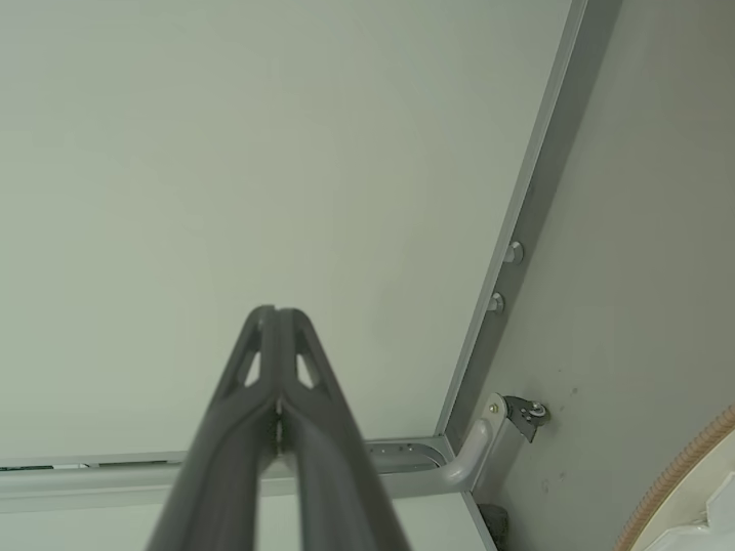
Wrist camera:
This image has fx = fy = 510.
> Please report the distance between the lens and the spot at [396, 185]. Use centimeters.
Depth: 70.6 centimeters.
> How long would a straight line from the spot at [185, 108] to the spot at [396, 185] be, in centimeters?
Roughly 29.6 centimeters.
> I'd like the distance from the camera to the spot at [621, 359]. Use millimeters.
Approximately 685 millimeters.
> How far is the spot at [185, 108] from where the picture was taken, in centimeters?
About 57.6 centimeters from the camera.
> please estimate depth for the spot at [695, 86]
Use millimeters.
It's about 582 millimeters away.
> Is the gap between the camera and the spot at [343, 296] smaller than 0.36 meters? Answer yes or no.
no
